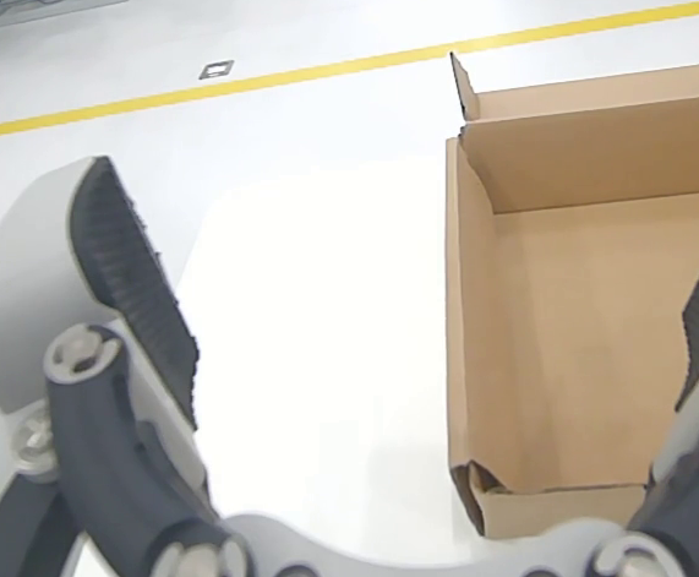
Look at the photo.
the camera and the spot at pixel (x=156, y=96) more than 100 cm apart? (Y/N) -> Y
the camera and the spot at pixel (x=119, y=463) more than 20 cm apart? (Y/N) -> N
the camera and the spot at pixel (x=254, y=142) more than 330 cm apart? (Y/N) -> N
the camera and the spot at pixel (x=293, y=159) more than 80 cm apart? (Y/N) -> Y
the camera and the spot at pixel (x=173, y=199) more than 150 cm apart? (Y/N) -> Y
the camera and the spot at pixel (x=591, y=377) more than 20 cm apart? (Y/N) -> Y
